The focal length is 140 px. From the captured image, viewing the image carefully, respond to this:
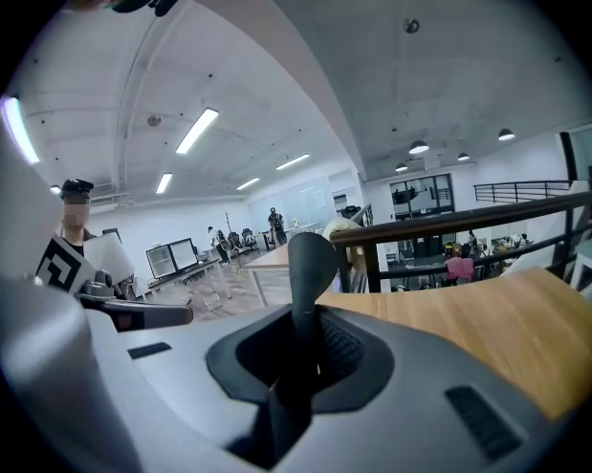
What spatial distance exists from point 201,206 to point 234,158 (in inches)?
89.00

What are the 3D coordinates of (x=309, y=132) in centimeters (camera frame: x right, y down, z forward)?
(37.5, -320.3, 382.8)

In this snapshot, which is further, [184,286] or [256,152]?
[256,152]

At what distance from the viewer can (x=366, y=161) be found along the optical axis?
5.244m

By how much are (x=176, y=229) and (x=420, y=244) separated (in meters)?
9.609

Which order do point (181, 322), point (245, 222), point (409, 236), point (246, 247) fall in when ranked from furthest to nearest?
point (245, 222)
point (246, 247)
point (409, 236)
point (181, 322)

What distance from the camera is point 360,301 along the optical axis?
50.6 cm

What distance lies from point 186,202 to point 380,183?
7952mm

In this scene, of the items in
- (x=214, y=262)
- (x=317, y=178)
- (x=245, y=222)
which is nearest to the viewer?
(x=214, y=262)

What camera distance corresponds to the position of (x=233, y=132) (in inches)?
121.67

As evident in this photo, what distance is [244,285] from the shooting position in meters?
2.868

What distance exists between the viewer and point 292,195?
5469 millimetres

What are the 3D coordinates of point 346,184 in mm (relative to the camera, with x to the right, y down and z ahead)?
(1731, -1784, 4604)

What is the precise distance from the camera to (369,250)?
0.597 metres

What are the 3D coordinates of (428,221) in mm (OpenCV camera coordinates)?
(522, -60, 436)

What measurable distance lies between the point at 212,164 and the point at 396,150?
6792 millimetres

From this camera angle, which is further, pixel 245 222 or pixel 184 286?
pixel 245 222

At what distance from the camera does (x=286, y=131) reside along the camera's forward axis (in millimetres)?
3623

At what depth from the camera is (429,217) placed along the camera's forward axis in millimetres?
440

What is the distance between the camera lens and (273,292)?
2.341m

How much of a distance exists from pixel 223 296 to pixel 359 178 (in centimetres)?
506.2

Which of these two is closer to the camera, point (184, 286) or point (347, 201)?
point (184, 286)

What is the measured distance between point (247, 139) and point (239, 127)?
0.619 metres
